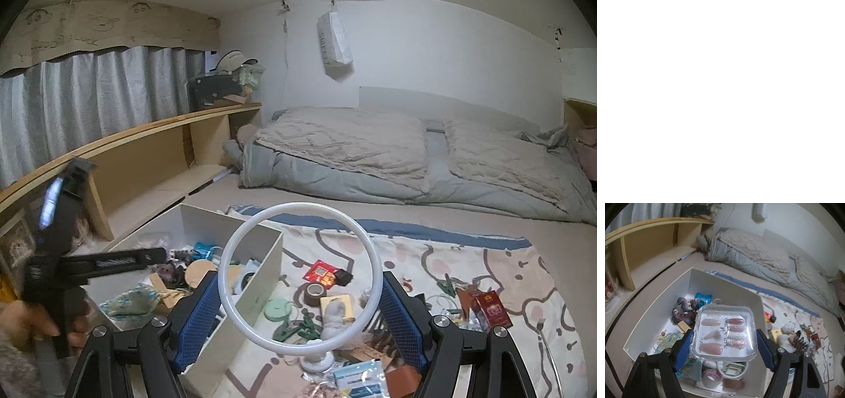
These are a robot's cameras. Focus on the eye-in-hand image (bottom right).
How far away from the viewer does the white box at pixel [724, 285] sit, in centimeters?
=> About 31.9 cm
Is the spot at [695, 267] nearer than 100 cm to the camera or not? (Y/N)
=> Y
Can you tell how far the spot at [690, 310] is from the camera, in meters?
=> About 0.256 m
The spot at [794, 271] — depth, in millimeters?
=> About 756 mm
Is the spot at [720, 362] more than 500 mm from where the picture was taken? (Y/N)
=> N
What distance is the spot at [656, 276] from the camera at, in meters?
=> About 0.415 m
